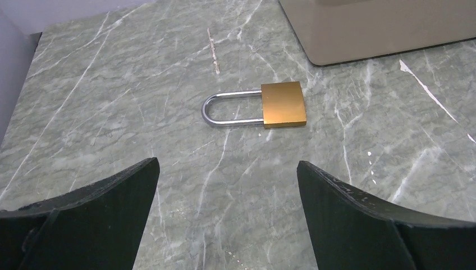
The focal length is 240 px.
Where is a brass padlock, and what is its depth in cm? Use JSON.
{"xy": [282, 94], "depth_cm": 27.1}
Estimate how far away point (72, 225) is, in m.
0.073
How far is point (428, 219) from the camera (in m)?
0.064
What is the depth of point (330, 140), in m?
0.252
